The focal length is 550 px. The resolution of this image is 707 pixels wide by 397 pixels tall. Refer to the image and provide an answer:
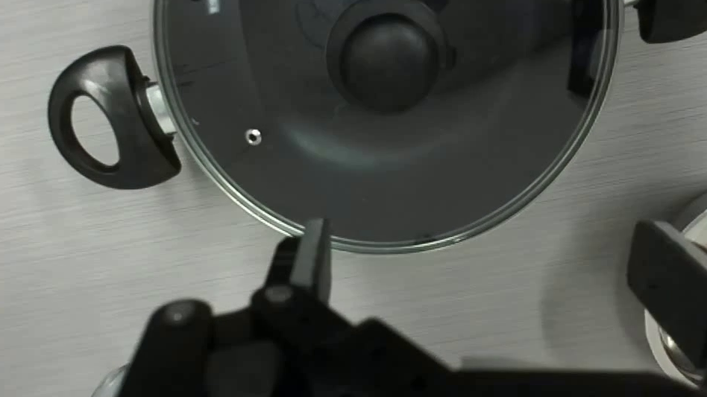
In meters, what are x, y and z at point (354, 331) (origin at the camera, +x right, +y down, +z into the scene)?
(0.000, 0.023, 0.098)

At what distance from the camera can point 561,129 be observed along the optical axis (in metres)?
0.300

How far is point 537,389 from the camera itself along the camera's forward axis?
92 mm

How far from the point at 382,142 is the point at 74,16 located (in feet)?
0.827

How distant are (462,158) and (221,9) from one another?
15.3 centimetres

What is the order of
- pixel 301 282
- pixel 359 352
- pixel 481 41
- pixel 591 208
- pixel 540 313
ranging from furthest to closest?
pixel 540 313, pixel 591 208, pixel 481 41, pixel 301 282, pixel 359 352

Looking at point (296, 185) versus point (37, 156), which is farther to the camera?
point (37, 156)

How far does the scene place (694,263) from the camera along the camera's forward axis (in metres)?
0.129

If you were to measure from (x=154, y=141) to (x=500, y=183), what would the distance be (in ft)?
0.666

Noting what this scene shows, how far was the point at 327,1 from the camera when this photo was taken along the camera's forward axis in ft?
0.877

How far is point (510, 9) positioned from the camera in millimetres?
270

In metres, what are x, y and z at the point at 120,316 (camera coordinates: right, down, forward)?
(-0.206, 0.104, 0.500)

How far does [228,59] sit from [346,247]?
5.10 inches

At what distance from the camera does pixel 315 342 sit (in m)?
0.100

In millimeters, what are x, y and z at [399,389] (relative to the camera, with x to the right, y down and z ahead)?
(7, 29, 84)

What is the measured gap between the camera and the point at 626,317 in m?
0.478

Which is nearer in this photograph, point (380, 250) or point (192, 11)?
point (192, 11)

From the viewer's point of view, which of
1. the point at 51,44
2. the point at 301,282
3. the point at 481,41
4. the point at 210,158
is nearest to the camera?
the point at 301,282

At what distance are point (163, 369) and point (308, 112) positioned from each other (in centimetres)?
21.8

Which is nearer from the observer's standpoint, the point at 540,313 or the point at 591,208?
the point at 591,208

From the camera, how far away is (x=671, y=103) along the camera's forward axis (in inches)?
15.82

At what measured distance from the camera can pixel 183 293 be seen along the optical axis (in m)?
0.487

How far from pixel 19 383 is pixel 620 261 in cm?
55.8
